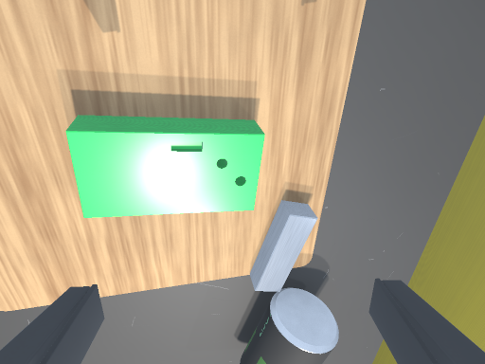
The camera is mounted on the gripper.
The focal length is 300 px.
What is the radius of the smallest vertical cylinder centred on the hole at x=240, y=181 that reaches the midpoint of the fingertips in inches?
1.3
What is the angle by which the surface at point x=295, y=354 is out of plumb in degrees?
58
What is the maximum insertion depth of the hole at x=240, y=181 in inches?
0.4
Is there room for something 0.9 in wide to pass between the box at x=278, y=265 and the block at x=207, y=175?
Yep.
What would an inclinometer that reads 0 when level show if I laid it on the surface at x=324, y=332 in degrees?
90
